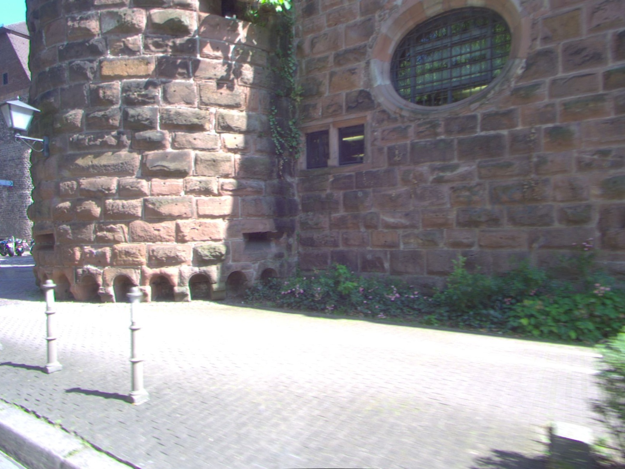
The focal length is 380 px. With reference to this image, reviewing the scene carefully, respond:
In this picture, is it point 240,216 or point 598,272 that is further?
point 240,216

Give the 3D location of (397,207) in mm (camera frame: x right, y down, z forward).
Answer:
(1672, -512, 7431)

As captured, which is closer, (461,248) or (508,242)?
(508,242)

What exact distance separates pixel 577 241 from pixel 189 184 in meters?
6.81

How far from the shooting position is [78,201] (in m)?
7.71

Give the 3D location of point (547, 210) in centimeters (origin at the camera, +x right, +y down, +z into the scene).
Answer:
(377, -38, 600)

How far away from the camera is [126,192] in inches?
294

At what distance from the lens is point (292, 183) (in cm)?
862

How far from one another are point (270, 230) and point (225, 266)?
3.92 ft

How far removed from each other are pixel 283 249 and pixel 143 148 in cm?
337

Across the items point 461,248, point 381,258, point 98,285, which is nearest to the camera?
point 461,248

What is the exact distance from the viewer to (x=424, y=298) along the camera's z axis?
22.9ft

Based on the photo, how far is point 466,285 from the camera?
586cm

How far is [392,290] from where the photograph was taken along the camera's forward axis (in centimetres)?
708

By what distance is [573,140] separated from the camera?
19.0 feet

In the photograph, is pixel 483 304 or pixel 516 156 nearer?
pixel 483 304

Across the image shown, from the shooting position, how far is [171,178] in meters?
7.52

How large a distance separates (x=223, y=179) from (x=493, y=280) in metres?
5.38

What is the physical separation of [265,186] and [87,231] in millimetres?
3537

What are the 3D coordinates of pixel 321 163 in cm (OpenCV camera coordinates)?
(20, -153, 863)

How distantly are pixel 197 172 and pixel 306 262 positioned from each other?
2.93 meters

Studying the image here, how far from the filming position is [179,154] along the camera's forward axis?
297 inches

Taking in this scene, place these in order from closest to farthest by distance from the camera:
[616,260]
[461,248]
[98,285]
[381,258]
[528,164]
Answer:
[616,260], [528,164], [461,248], [381,258], [98,285]
